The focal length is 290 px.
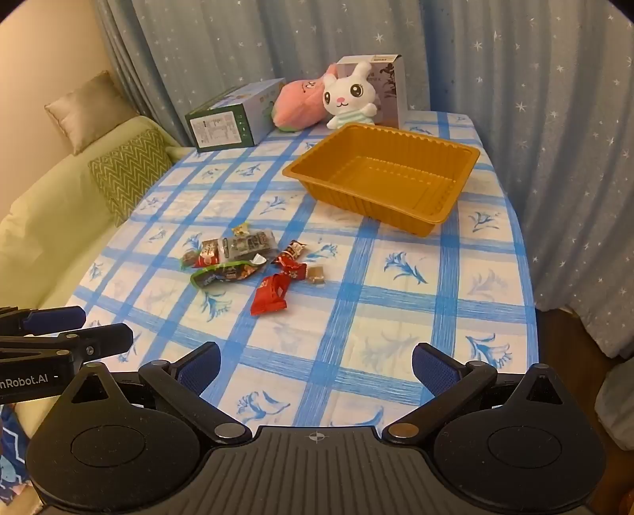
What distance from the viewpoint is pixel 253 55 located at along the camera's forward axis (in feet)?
2.721

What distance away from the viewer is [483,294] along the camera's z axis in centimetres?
32.5

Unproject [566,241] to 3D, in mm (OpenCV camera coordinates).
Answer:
(847, -112, 732)

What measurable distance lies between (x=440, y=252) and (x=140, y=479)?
406 millimetres

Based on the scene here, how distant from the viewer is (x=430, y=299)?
339mm

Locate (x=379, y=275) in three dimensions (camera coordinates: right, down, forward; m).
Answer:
(0.081, 0.002, 0.377)

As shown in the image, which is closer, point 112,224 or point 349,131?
point 349,131

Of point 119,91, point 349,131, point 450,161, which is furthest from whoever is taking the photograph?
point 119,91

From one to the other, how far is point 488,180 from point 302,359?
44.8 cm

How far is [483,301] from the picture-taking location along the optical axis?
0.318 metres

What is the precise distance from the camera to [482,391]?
71 millimetres

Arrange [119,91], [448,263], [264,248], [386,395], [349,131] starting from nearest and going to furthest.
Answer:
[386,395] < [448,263] < [264,248] < [349,131] < [119,91]

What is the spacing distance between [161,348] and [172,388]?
1.143 ft

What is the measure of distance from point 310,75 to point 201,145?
0.432 metres

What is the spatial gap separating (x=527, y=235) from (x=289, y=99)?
82.8 centimetres

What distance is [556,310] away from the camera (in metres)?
0.984

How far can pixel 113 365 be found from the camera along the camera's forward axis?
0.356 m

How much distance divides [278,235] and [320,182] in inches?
4.24

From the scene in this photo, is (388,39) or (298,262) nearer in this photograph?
(298,262)

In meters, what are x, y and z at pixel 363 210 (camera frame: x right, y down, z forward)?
(0.072, -0.097, 0.438)

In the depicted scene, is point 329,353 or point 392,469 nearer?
point 392,469

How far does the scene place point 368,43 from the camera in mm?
623

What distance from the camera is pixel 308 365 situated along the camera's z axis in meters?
0.315
